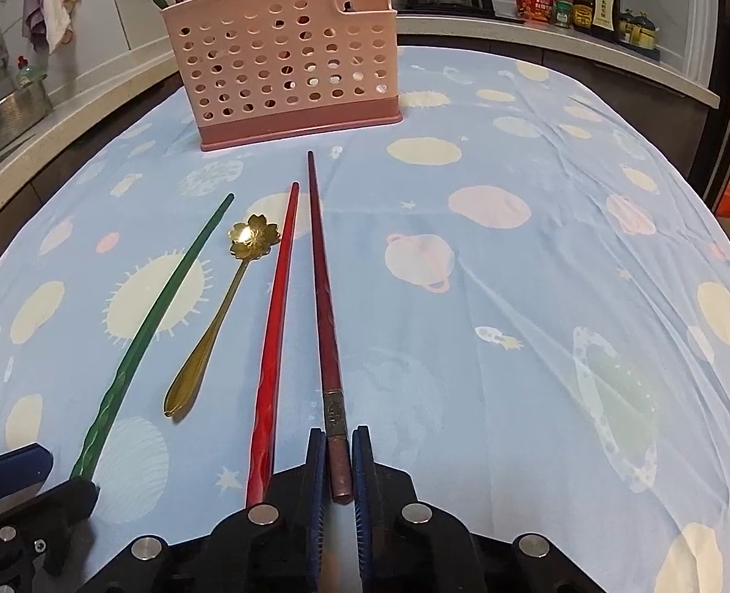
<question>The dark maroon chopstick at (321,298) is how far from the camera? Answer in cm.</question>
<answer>16.6 cm</answer>
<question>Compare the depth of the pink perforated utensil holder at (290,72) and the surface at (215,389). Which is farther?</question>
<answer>The pink perforated utensil holder at (290,72)</answer>
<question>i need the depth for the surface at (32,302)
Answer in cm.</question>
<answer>19.2 cm</answer>
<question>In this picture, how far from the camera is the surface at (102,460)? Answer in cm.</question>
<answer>11.7 cm</answer>
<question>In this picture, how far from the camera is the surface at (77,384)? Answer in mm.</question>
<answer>143 mm</answer>
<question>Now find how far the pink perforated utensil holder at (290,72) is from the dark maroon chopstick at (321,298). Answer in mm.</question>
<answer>221 mm</answer>
